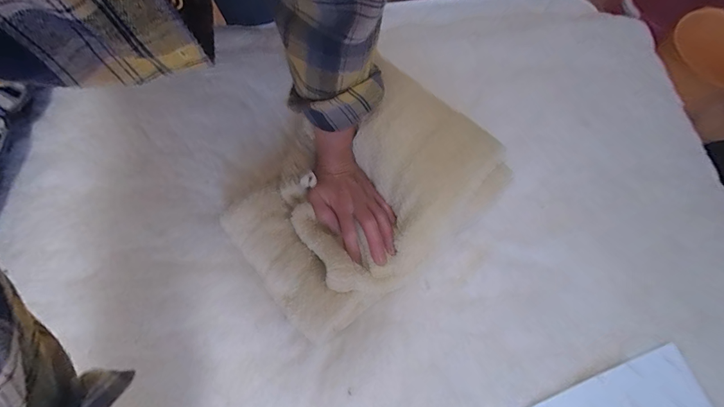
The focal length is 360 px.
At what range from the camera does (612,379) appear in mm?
438

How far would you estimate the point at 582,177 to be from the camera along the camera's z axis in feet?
1.702

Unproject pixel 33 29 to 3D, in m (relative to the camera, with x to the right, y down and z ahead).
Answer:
(-0.147, -0.078, 0.160)

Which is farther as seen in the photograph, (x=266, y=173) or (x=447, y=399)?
(x=266, y=173)

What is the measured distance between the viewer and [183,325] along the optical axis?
0.446 metres

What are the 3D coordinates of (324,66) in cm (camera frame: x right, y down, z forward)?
(-3.6, -13.2, 34.4)

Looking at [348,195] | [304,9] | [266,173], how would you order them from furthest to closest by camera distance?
[266,173] > [348,195] > [304,9]

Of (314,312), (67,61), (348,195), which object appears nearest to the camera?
(67,61)

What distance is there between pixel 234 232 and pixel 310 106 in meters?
0.198

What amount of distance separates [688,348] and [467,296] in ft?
0.888

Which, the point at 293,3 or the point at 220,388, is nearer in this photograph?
the point at 293,3

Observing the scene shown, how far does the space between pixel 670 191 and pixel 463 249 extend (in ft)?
1.089

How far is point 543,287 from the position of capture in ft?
1.583

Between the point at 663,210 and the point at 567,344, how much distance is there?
0.254 metres

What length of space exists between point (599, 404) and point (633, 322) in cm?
11.4

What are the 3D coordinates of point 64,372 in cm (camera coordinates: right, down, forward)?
(-18.9, 10.7, 22.7)

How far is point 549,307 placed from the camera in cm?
47.2

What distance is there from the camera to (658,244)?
0.498 meters

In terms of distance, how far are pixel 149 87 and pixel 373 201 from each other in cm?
40.7

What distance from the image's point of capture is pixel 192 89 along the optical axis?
0.579 metres

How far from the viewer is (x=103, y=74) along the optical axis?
0.665 feet

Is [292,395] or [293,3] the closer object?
[293,3]

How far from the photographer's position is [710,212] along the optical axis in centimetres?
52.8
